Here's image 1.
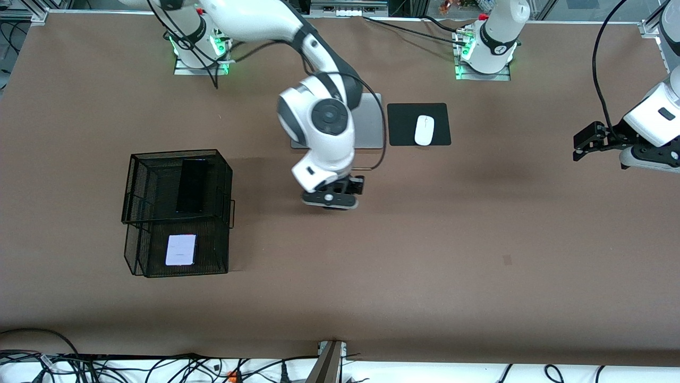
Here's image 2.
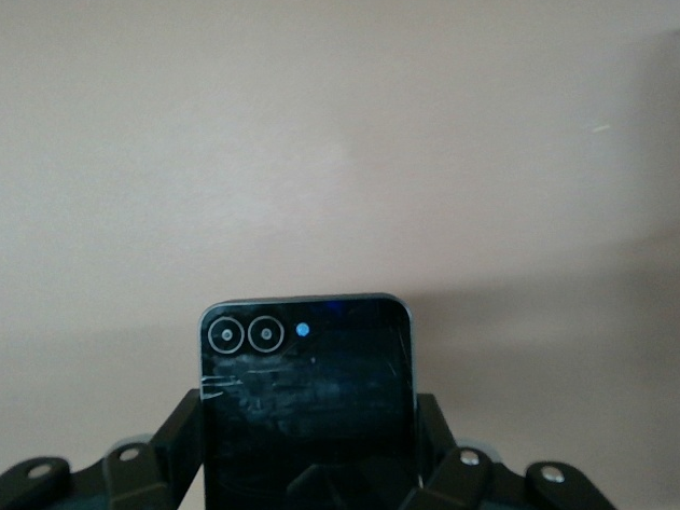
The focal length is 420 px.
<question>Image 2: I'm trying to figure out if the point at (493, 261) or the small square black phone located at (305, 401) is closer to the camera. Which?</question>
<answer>small square black phone located at (305, 401)</answer>
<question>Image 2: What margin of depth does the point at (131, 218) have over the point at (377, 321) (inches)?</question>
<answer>7.1</answer>
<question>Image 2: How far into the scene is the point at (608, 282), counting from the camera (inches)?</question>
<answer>12.6</answer>
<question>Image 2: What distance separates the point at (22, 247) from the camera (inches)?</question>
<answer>13.0</answer>
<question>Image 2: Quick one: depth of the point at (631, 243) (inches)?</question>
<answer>12.5</answer>
